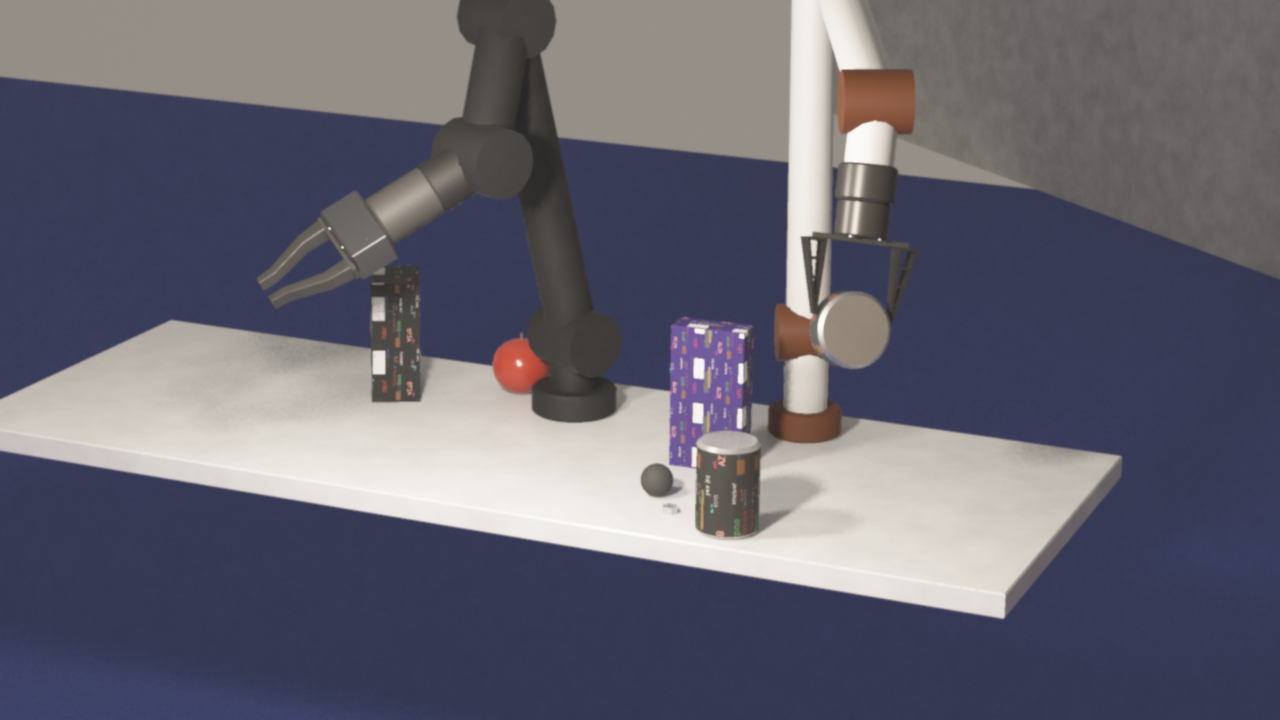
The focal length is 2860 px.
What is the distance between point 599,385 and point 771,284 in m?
3.310

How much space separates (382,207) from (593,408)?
45.8 cm

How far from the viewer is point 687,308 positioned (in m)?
6.787

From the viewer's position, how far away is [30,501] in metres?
5.445

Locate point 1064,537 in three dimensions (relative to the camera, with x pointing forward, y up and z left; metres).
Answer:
(3.354, -0.208, -0.498)

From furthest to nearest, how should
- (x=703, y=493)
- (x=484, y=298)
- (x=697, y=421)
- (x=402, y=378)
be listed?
(x=484, y=298) → (x=402, y=378) → (x=697, y=421) → (x=703, y=493)

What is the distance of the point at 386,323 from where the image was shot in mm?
3721

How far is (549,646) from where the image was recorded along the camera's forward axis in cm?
480.1

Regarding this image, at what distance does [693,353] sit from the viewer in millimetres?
3475

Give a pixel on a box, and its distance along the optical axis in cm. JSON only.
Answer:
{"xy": [708, 383], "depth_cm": 347.9}

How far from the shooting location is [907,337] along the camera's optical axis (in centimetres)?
658.1

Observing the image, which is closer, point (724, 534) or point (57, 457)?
point (724, 534)

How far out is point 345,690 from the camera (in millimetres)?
4615

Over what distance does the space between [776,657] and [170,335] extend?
4.172ft

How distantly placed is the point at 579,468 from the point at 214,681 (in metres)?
1.345

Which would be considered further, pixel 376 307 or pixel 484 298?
pixel 484 298

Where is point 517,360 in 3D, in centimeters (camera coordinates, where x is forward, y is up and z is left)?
(375.8, -0.1, 16.1)

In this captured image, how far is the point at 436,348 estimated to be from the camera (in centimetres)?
644.5
